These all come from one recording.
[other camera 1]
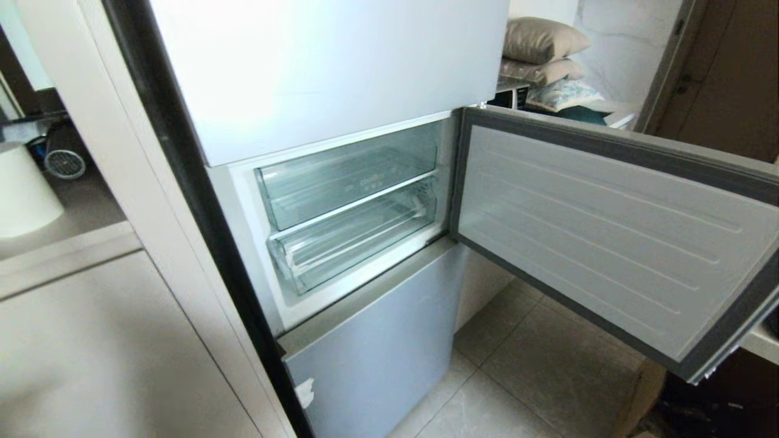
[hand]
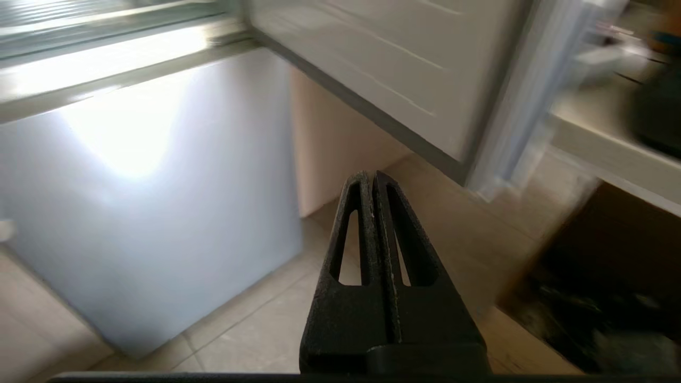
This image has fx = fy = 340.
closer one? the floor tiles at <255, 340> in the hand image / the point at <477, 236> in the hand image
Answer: Closer: the floor tiles at <255, 340> in the hand image
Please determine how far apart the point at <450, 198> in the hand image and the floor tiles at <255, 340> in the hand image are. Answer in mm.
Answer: Somewhere around 969 mm.
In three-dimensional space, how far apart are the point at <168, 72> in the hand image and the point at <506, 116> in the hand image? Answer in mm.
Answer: Looks like 580 mm.
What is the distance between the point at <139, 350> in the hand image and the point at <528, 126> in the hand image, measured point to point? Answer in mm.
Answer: It's about 1130 mm.
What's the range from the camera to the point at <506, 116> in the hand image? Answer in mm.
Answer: It's about 363 mm away.
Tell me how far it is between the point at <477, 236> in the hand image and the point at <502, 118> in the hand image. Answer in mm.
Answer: Roughly 1121 mm in a straight line.
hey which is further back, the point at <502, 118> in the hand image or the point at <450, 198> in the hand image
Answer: My answer is the point at <450, 198> in the hand image.
